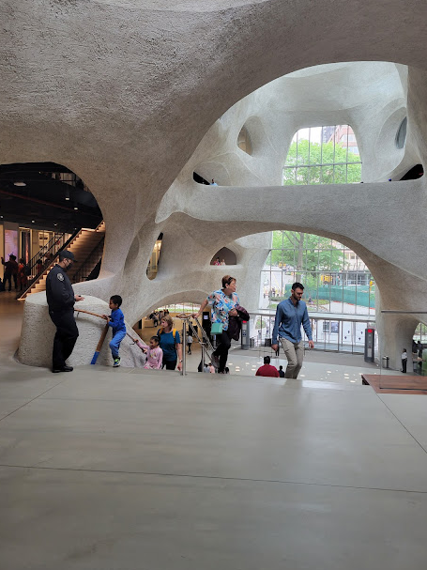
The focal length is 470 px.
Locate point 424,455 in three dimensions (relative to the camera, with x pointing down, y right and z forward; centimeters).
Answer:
(115, 142, 317)

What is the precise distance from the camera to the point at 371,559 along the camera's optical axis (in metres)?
2.06

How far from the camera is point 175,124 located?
8.26m

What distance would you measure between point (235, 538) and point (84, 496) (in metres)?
0.86

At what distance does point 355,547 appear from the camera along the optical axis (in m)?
2.13

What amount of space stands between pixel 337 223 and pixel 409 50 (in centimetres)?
631

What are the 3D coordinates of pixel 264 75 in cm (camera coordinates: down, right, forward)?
(-402, 97, 902)

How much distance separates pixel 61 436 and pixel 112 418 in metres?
0.49

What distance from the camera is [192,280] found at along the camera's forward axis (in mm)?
20073

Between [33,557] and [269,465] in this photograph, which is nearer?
[33,557]

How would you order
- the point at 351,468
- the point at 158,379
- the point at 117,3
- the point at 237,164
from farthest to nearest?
the point at 237,164
the point at 117,3
the point at 158,379
the point at 351,468

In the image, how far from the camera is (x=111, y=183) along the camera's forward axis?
9628mm

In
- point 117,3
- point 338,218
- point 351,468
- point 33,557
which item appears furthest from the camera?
point 338,218

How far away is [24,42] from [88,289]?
217 inches

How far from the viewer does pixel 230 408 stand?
4.11 m

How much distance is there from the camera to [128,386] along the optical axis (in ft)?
15.7

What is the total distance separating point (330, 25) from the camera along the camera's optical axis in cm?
784

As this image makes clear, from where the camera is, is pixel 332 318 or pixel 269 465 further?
pixel 332 318

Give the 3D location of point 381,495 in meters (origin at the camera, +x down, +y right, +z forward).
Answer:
(1.16, 0.93, 2.62)

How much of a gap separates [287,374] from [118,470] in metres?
3.55

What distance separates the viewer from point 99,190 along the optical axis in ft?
32.6

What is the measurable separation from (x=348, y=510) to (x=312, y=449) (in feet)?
2.55

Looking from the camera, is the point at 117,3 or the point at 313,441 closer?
the point at 313,441
